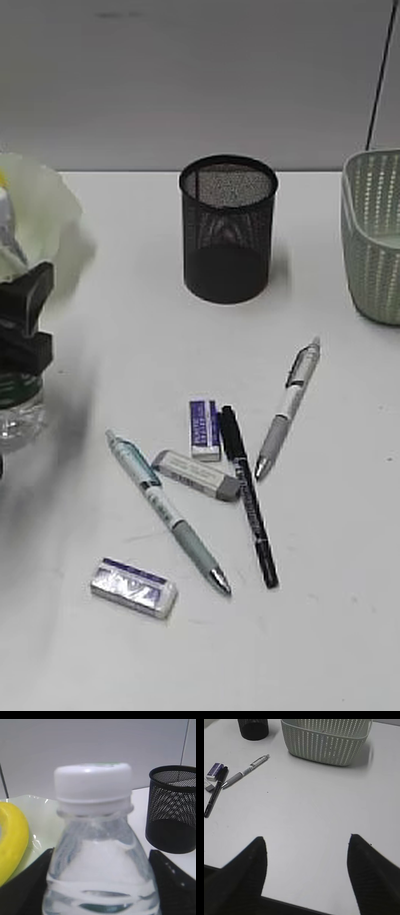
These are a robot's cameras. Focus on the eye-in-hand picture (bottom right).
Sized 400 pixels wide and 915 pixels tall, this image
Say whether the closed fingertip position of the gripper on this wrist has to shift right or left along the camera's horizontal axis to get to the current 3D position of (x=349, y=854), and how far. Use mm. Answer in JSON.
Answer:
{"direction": "right", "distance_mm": 24}

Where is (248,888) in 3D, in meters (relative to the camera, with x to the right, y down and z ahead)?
(-0.023, 0.030, 0.088)

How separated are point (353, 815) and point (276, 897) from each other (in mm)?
211

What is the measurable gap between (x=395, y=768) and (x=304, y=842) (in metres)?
0.306

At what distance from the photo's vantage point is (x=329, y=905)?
1.012 feet

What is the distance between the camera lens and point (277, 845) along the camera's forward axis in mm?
363

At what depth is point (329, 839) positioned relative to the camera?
1.217 ft

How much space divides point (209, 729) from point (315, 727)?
11.51 inches

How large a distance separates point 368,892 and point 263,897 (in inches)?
10.22

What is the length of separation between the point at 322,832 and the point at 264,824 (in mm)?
112

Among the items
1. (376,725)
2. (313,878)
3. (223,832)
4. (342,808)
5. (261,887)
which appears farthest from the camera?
(376,725)

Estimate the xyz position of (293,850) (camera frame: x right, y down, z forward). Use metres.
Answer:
(-0.015, 0.059, 0.357)

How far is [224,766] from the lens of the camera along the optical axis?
0.477 meters

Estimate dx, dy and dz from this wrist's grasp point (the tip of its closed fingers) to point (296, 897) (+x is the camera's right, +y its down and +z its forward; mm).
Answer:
(-13, 102, 192)

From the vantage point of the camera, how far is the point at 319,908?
1.004 ft

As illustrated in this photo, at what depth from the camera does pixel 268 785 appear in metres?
0.446

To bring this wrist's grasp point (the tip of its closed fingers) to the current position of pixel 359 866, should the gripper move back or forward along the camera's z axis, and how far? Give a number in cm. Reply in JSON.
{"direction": "back", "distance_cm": 2.1}

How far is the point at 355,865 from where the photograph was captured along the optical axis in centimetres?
10.5

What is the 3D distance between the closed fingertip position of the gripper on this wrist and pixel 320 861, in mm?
233

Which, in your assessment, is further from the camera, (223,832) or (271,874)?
(223,832)

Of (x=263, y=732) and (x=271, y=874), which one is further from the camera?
(x=263, y=732)

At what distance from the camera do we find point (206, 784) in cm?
43.4

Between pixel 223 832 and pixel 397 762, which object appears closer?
pixel 223 832

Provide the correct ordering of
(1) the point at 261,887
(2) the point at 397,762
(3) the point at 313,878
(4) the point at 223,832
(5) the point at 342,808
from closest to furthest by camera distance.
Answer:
1. (1) the point at 261,887
2. (3) the point at 313,878
3. (4) the point at 223,832
4. (5) the point at 342,808
5. (2) the point at 397,762

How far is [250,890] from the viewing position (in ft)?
0.301

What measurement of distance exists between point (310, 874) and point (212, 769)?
31.8 centimetres

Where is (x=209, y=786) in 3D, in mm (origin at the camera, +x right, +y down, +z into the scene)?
(-193, -64, 430)
